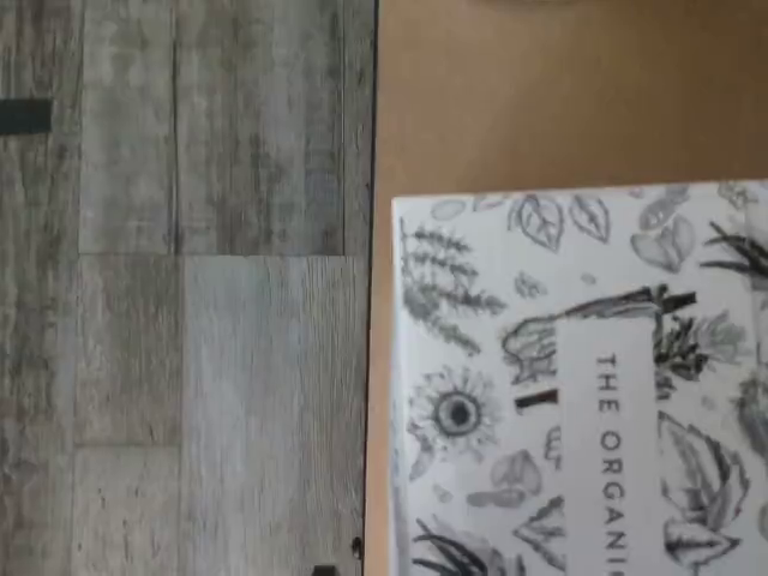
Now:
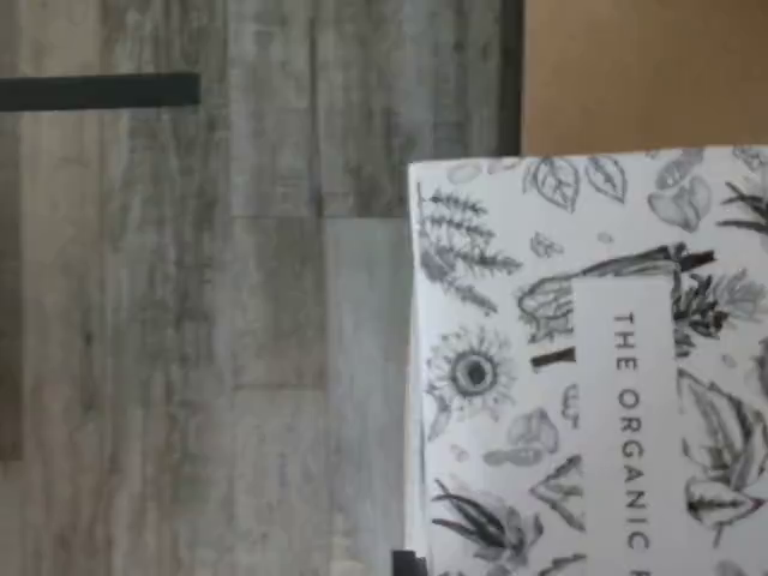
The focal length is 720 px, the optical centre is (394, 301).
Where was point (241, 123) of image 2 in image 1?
[94, 151]
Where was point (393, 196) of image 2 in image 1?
[259, 230]
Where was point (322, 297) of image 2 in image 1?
[178, 342]
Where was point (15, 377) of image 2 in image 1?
out of view
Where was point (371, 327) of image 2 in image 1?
[233, 376]
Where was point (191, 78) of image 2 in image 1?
[41, 105]
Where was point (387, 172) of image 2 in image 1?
[253, 205]
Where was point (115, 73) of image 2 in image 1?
out of view
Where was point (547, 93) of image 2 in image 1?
[398, 112]
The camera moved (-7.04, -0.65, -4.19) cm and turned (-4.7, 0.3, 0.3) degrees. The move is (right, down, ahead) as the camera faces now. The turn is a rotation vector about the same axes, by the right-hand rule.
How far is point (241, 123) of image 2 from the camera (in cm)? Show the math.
Same point in image 1: (94, 151)
Lens distortion: small
Without the rotation = (94, 151) rotated by (4.7, -0.3, -0.3) degrees = (82, 89)
Disparity in x = 82 - 241 = -159 px
Pixels from centre = 82 - 394 = -312 px
Depth = (focal length * move right - pixels from centre * move ahead) / disparity = (720 * (-7.04) - (-312) * (-4.19)) / (-159) = (-5068.8 - 1307.28) / (-159) = -6376.08 / (-159) = 40.1 cm
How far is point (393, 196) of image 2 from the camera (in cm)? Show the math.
Same point in image 1: (259, 230)
Lens distortion: small
Without the rotation = (259, 230) rotated by (4.7, -0.3, -0.3) degrees = (253, 170)
Disparity in x = 253 - 393 = -140 px
Pixels from centre = 253 - 394 = -141 px
Depth = (focal length * move right - pixels from centre * move ahead) / disparity = (720 * (-7.04) - (-141) * (-4.19)) / (-140) = (-5068.8 - 590.79) / (-140) = -5659.59 / (-140) = 40.4 cm
